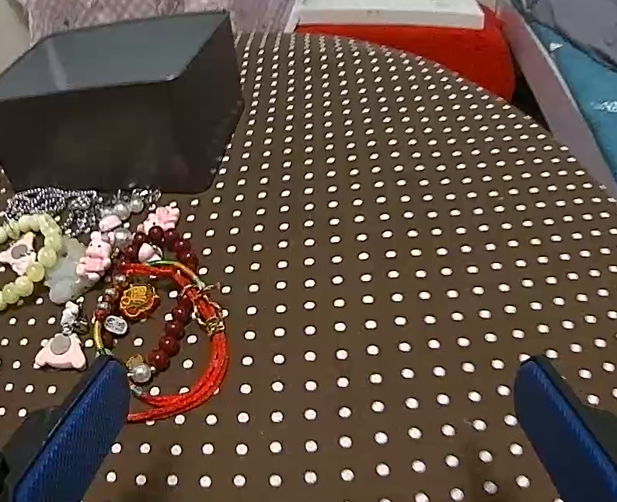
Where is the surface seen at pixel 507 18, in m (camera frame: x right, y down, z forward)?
(0.639, -0.739, 1.317)

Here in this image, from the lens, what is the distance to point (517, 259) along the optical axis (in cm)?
20.6

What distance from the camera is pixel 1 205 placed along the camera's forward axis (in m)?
0.262

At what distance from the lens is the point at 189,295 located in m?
0.193

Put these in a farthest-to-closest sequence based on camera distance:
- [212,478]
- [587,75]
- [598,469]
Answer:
[587,75], [212,478], [598,469]

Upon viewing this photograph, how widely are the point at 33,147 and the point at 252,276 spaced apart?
152 millimetres

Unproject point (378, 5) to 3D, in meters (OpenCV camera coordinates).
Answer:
(0.206, -0.720, 1.278)

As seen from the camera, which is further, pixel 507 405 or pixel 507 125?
pixel 507 125

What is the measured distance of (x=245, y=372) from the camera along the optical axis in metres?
0.178

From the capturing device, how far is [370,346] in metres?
0.183

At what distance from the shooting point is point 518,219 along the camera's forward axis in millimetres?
222

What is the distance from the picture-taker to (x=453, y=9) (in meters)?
1.238

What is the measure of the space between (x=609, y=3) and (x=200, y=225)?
4.245 ft

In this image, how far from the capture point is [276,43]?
0.375 metres

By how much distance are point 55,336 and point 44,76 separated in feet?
0.478

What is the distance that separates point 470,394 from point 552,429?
7.8cm

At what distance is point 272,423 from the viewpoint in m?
0.162

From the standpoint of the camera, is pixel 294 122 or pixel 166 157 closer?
pixel 166 157

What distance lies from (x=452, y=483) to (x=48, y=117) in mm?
250

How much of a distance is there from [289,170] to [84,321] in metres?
0.133

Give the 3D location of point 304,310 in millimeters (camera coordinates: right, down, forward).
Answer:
(-2, 24, 197)

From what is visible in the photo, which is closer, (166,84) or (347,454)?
(347,454)

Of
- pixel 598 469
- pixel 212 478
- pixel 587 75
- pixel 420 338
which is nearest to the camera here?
pixel 598 469
